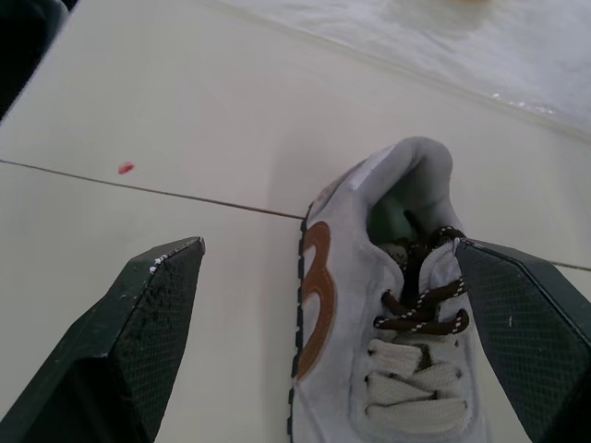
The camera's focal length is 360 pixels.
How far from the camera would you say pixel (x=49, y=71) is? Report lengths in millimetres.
199 millimeters.
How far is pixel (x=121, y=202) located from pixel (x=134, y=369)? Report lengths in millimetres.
131 millimeters.
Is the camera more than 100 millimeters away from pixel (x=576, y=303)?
Nope.
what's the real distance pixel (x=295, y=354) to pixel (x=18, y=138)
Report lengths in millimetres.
171 millimeters.
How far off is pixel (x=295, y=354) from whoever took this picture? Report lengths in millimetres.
162 millimeters.
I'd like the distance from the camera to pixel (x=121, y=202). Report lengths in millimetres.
176 millimeters.
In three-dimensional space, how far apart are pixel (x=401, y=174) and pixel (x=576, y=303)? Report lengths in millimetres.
96 millimeters.
